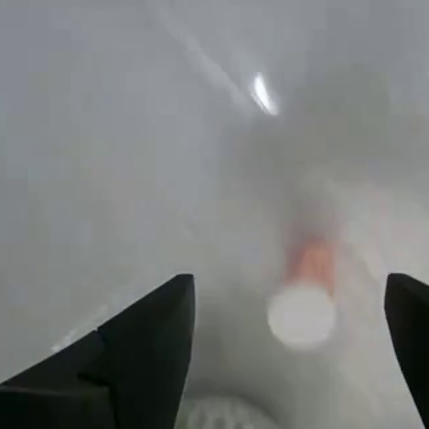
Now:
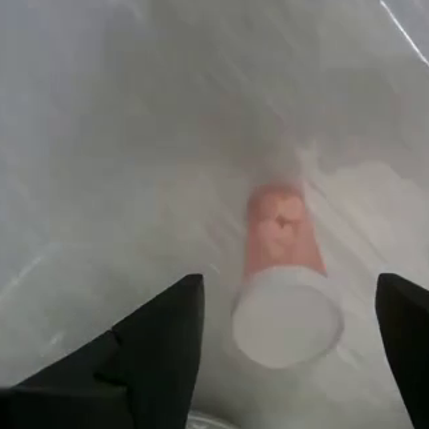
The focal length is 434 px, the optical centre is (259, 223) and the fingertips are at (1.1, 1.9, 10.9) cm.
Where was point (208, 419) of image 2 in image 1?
[248, 407]
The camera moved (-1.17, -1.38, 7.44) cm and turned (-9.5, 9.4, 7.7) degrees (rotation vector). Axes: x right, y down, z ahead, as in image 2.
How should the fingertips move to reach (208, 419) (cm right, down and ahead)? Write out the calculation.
Match in image 1: (248, 407)
Lens distortion: small
Without the rotation = (248, 407) rotated by (9.5, -9.4, -7.7) degrees = (198, 333)
Disparity in y = 333 - 419 = -86 px
Pixels from centre = 333 - 223 = 110 px
Depth = (focal length * move down - pixels from centre * move ahead) / disparity = (434 * (-1.38) - 110 * 7.44) / (-86) = (-598.92 - 818.4) / (-86) = -1417.32 / (-86) = 16.5 cm
Right of the camera = (x - centre x) * depth / focal length = (208 - 259) * 16.5 / 434 = -1.9 cm
Down from the camera = (y - centre y) * depth / focal length = (419 - 223) * 16.5 / 434 = 7.5 cm
Offset = (right, down, depth) - fingertips = (-1.9, 7.5, 16.5) - (1.1, 1.9, 10.9) = (-3.0, 5.6, 5.6) cm
Would the fingertips close on that exact spot? no
